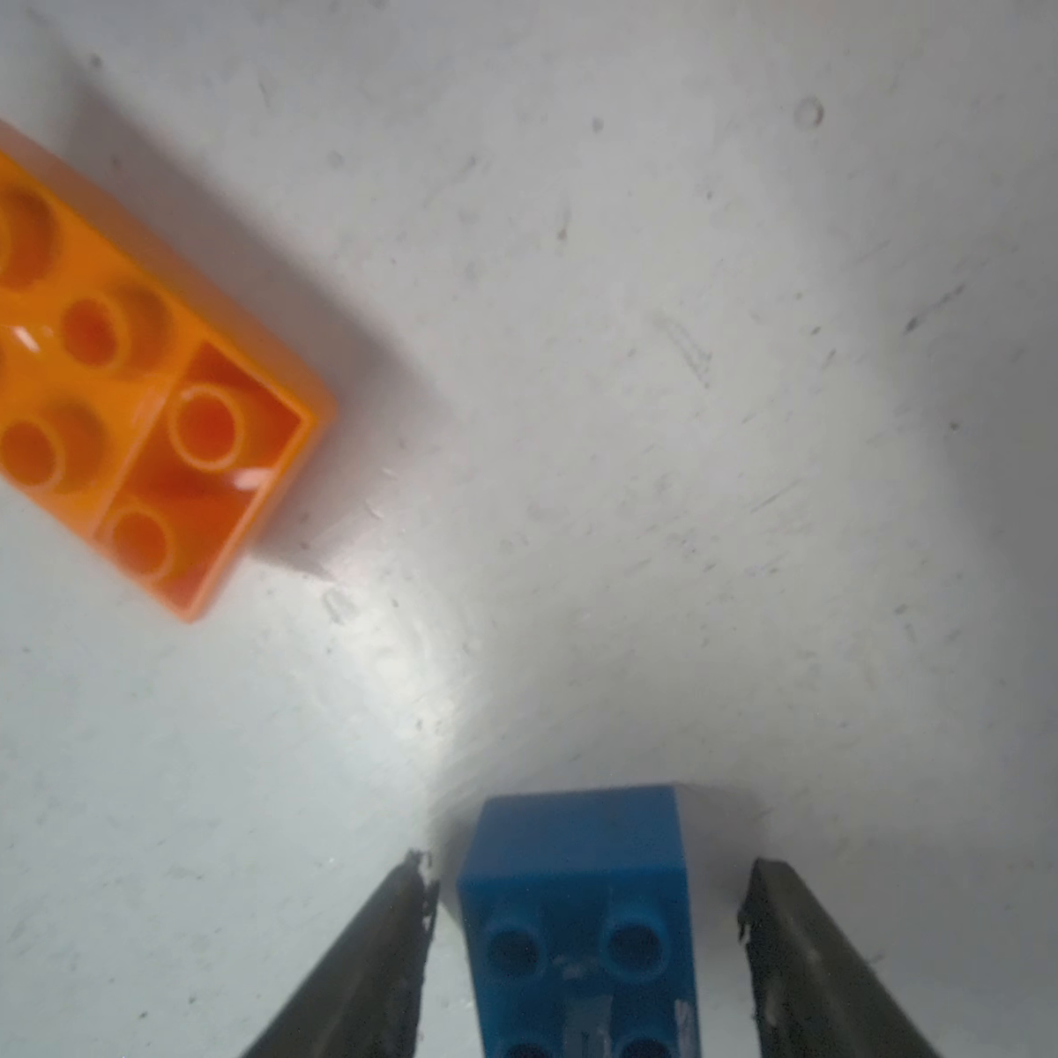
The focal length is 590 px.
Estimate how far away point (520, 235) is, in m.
0.083
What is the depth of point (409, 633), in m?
0.093
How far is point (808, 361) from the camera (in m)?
0.083
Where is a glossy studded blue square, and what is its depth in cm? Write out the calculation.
Position in the image: (573, 879)
Opposite edges: (466, 937), (690, 920)
Size in pixels = √((690 − 466)² + (937 − 920)²) = 225 px
True size ≈ 3.0 cm
Distance from the camera = focal length × true size / size in pixels = 590 × 3.0 / 225 = 7.9 cm
